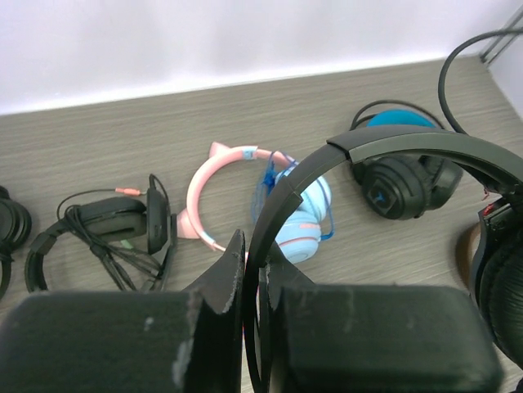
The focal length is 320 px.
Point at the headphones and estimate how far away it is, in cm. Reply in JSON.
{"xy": [118, 219], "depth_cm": 39.6}
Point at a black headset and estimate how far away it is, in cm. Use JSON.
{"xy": [496, 272], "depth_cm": 11.6}
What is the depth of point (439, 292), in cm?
3.5
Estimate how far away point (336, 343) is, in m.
0.032
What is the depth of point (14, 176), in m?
0.472
